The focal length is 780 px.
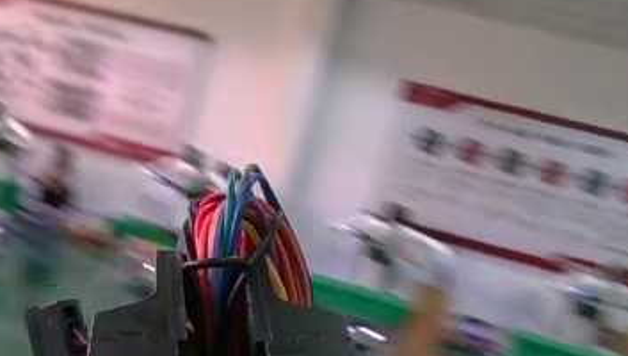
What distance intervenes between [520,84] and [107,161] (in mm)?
3523

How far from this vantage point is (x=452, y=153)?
6.825m

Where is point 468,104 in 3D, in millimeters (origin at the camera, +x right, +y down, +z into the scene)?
(1213, -580, 6822)

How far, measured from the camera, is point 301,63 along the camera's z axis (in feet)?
22.554

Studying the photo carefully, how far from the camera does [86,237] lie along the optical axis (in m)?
6.850

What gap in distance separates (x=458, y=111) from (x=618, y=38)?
1.228 metres

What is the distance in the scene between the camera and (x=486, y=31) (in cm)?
681.6

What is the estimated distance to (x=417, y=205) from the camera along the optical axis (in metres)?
6.835

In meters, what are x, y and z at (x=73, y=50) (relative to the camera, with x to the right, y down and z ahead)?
(-2.174, -1.158, 6.905)

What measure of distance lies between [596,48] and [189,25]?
3284 millimetres

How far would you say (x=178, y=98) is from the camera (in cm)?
689.7

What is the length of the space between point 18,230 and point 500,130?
13.595 feet

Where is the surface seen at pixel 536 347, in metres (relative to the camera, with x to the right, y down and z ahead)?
(1.516, 1.202, 5.702)

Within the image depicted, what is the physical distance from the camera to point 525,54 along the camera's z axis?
6801 millimetres

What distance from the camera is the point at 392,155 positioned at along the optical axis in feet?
22.464

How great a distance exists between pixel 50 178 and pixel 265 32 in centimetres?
232.5

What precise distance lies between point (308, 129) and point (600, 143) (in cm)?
229.6

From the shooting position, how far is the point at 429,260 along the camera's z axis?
609.0 centimetres
